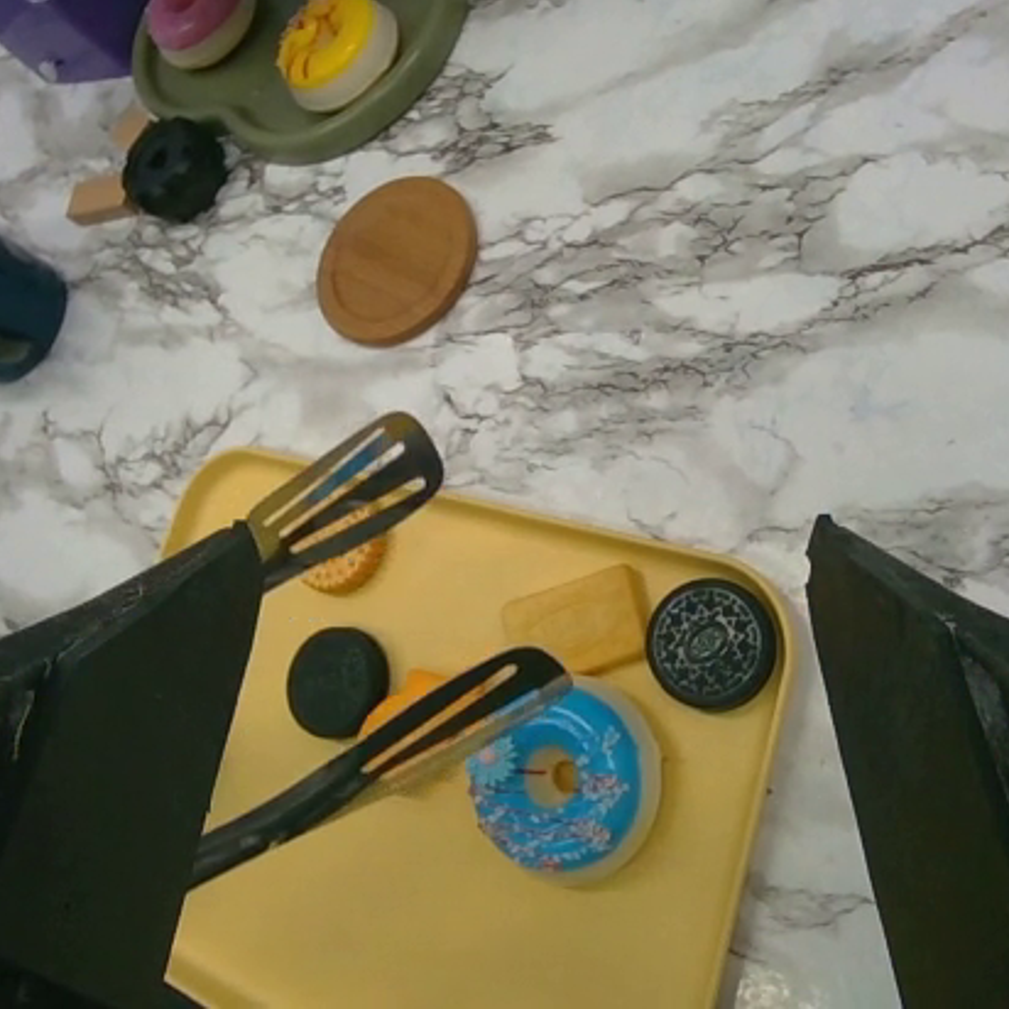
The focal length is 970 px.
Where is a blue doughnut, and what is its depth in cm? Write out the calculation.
Pixel: (576, 826)
Endpoints: (497, 846), (651, 733)
Apparent size = sqrt((651 - 497)^2 + (846 - 733)^2) = 191 px
Real size ≈ 6.4 cm
Depth = focal length * real size / apparent size = 970 * 6.4 / 191 = 32.5 cm
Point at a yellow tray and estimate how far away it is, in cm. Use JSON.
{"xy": [393, 909], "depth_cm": 36.7}
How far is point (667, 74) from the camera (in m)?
0.444
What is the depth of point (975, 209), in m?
0.362
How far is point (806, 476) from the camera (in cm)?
35.7
